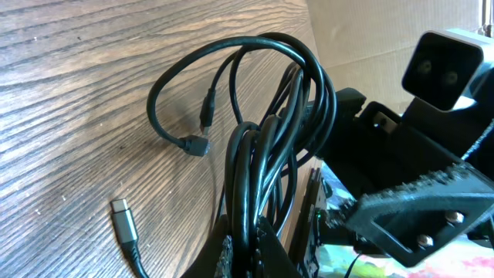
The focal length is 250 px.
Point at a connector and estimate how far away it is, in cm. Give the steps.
Location: (196, 147)
Edge pixels: (185, 143), (208, 149)
Span in the image = √((208 - 185)² + (149 - 143)²) = 24 px
True span ≈ 2.1 cm
Distance from the camera = focal length × true span / span in the image = 250 × 2.1 / 24 = 21.9 cm
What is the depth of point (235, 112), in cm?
29.0
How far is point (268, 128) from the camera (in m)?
0.096
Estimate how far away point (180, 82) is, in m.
0.233
